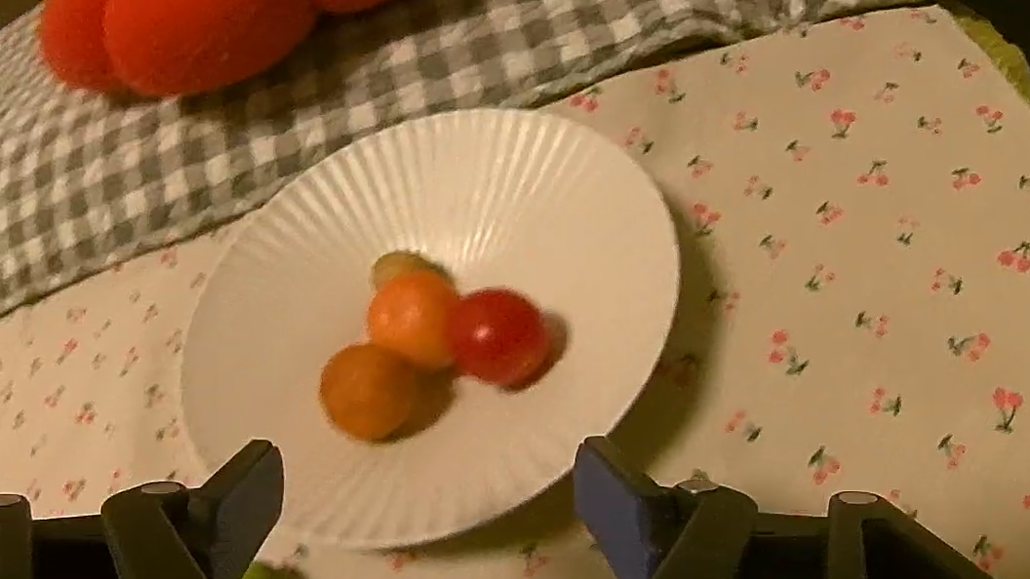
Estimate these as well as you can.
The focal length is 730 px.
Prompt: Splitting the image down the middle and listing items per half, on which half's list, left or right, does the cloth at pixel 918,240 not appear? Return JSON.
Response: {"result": "left"}

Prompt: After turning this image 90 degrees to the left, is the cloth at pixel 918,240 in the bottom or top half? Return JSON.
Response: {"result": "top"}

